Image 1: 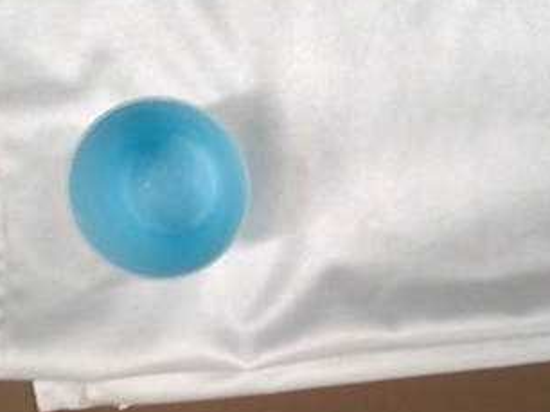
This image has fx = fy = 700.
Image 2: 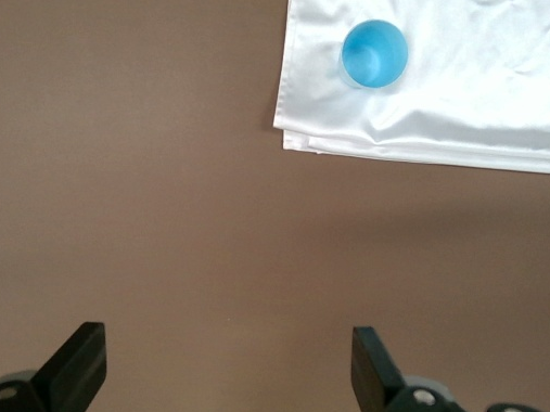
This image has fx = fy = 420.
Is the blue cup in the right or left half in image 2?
right
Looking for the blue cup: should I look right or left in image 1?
left
